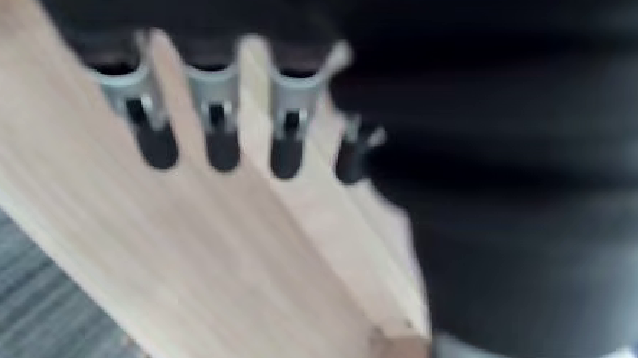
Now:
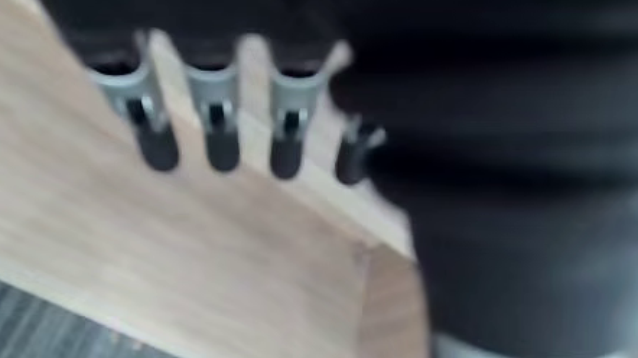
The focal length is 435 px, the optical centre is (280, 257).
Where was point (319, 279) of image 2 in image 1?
[329, 350]
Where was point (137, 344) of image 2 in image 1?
[142, 354]
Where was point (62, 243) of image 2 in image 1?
[112, 237]
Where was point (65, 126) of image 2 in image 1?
hidden
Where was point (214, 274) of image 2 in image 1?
[234, 312]
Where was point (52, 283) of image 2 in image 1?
[90, 270]
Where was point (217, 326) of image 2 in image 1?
out of view
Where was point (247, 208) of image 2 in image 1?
[283, 261]
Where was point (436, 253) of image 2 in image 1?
on the gripper
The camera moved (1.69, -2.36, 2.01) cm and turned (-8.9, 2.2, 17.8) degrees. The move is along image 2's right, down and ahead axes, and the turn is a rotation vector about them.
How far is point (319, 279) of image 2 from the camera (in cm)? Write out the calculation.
Same point in image 1: (329, 350)
Lens distortion: small
With the camera's turn undone = (329, 350) rotated by (8.9, -2.2, -17.8) degrees = (327, 266)
Parallax in y = 266 − 279 = -13 px
Pixels from centre = 266 − 257 = 9 px
Depth = (focal length × move down − pixels from centre × move ahead) ÷ parallax = (435 × (-2.36) − 9 × 2.01) ÷ (-13) = (-1026.6 − 18.09) ÷ (-13) = -1044.69 ÷ (-13) = 80.4 cm
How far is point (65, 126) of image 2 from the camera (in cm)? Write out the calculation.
Same point in image 1: hidden, so can't triangulate
Estimated depth ≈ 59.5 cm
